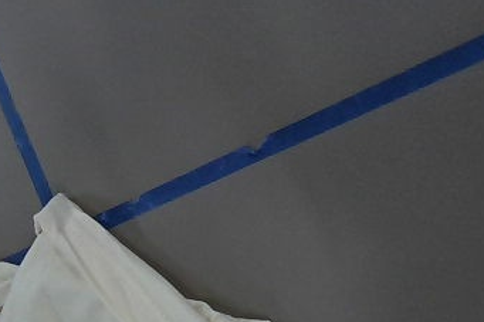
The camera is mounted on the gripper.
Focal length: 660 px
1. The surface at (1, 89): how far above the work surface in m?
0.000 m
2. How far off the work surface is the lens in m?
0.298 m
